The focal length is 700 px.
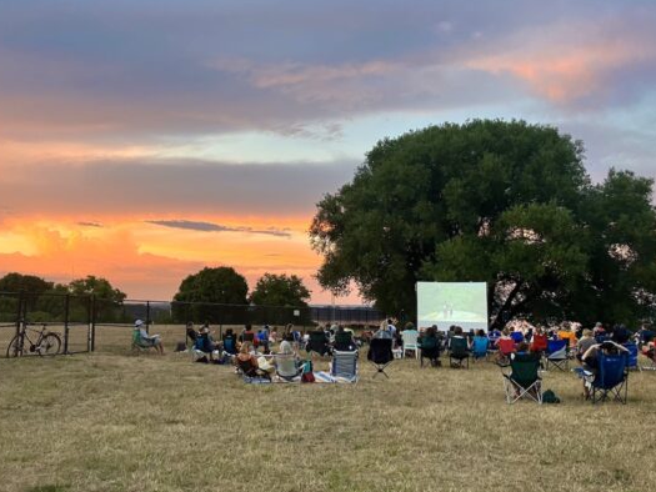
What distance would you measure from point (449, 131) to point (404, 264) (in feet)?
23.7

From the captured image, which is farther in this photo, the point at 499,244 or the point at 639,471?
the point at 499,244

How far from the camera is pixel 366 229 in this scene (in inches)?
1350

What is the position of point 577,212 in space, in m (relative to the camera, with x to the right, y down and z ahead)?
(12.41, -1.64, 34.52)

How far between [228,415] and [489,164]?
2536 centimetres

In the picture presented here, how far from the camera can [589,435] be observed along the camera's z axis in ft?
27.5

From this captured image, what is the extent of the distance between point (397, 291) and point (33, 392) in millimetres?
26475

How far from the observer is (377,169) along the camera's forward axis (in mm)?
36377

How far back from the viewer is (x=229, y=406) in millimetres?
10542

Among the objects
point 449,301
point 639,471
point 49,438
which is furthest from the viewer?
point 449,301

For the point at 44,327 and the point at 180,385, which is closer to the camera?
the point at 180,385

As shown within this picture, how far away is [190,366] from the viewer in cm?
1789

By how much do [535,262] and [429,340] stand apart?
44.2 feet

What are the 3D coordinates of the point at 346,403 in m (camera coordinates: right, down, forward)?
(0.30, 2.51, 11.07)

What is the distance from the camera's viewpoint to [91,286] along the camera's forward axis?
73352 millimetres

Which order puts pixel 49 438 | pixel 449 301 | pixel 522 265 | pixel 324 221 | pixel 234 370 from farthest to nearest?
pixel 324 221, pixel 522 265, pixel 449 301, pixel 234 370, pixel 49 438

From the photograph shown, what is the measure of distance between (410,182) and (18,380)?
23711 millimetres

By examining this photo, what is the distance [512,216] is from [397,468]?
25.6 meters

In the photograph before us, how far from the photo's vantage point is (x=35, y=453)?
23.3 feet

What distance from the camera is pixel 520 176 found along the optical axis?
33674 mm

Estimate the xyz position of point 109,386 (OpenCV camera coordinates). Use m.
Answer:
(-4.05, 2.61, 13.00)

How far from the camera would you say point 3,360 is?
17460mm

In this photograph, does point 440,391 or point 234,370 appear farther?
point 234,370
